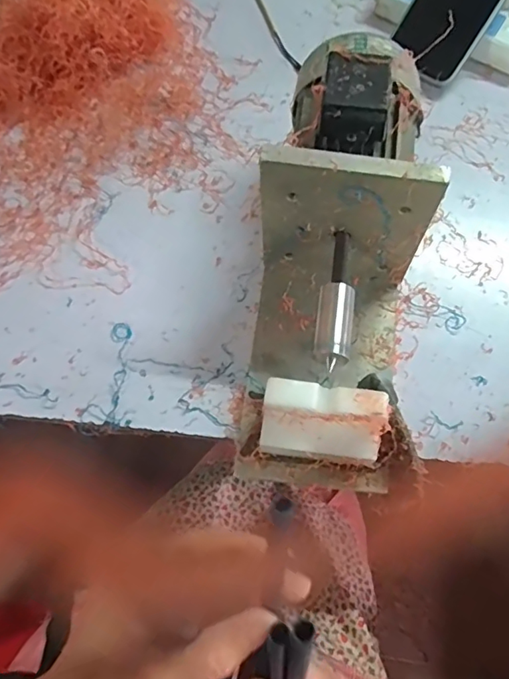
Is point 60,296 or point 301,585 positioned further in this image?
point 60,296

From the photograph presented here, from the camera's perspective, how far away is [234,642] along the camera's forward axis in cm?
22.3

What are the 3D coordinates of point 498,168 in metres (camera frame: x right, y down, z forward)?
(0.229, -0.160, 0.472)

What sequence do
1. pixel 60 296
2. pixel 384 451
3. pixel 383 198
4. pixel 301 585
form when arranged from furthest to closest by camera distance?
pixel 60 296
pixel 384 451
pixel 383 198
pixel 301 585

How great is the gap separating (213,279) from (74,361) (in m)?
0.13

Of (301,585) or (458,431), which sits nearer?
(301,585)

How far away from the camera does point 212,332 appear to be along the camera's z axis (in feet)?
1.38

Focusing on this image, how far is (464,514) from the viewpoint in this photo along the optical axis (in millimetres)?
995

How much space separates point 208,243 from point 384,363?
18.3 cm

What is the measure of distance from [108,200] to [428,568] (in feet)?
3.02

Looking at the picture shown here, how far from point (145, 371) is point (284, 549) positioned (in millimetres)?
266

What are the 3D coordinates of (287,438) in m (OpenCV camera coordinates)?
(0.023, 0.067, 0.346)

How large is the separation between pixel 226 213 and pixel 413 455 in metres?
0.26

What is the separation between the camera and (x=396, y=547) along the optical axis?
1041 millimetres

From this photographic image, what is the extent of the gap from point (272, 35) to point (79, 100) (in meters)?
0.20

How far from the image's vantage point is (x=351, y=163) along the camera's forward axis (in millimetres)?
307

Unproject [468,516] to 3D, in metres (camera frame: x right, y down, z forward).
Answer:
(0.430, 0.355, 0.994)

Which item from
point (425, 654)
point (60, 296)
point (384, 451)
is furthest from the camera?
point (425, 654)

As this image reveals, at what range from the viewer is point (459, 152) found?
0.48m

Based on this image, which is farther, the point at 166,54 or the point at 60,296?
the point at 166,54

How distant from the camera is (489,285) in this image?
0.43 meters

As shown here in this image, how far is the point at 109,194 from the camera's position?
47.1 cm

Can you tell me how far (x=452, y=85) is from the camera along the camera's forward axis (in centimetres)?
50.5
